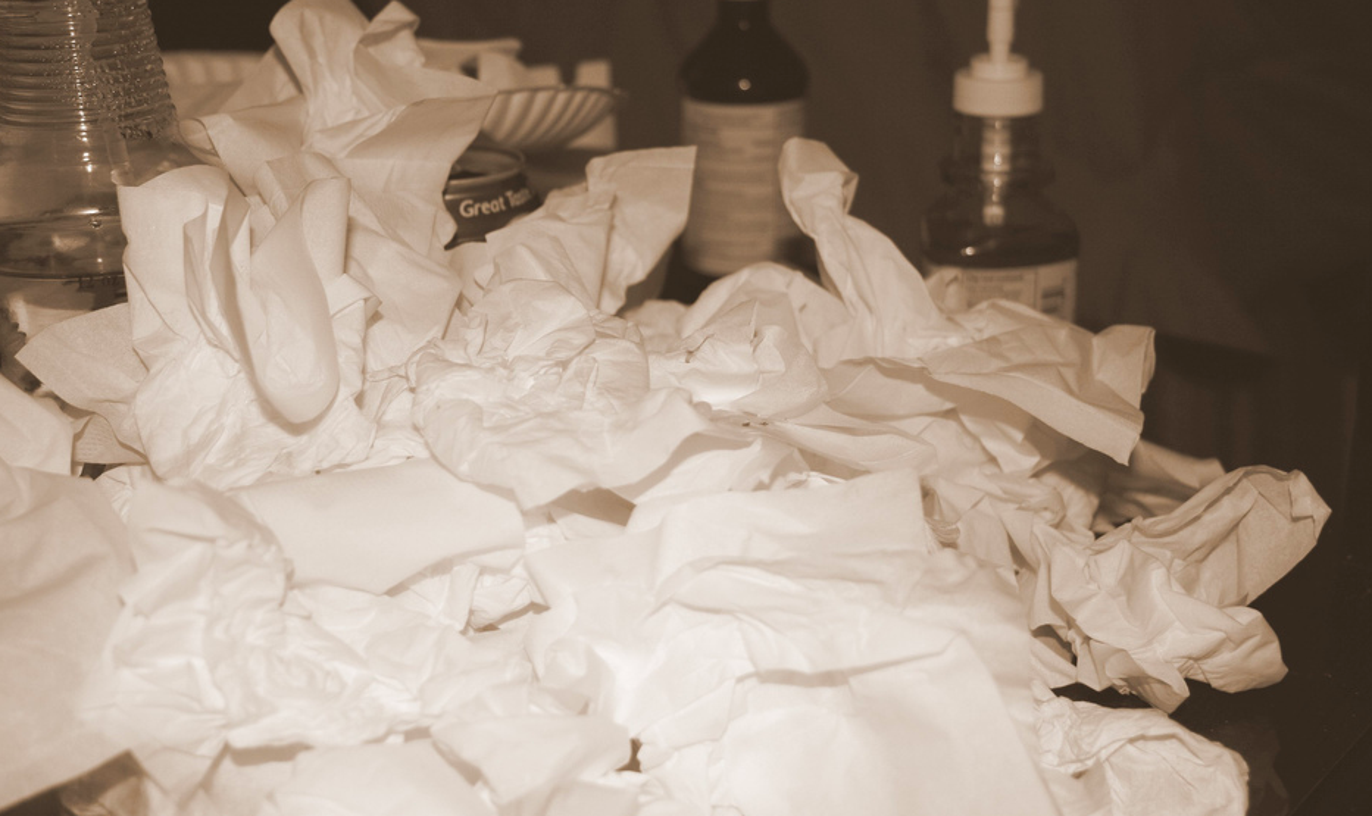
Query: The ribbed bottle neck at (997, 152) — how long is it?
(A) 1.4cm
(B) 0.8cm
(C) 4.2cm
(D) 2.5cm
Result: C
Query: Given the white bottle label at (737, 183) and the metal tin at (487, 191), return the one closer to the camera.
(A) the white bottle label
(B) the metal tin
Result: B
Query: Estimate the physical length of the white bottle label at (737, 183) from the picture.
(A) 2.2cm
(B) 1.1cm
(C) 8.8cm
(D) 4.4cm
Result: C
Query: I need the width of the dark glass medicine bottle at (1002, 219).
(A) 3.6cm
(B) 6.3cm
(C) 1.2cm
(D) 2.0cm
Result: B
